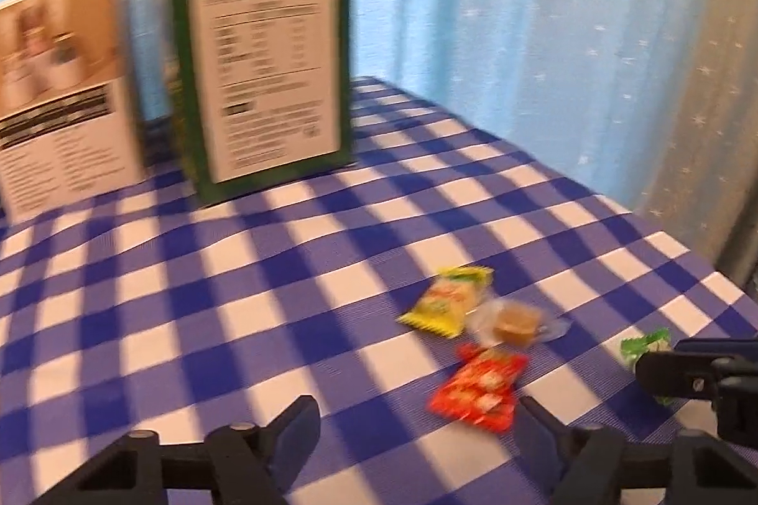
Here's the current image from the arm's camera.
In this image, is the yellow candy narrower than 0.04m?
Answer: yes
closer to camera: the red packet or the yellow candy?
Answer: the red packet
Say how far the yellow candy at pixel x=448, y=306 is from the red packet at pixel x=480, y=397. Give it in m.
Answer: approx. 0.059m
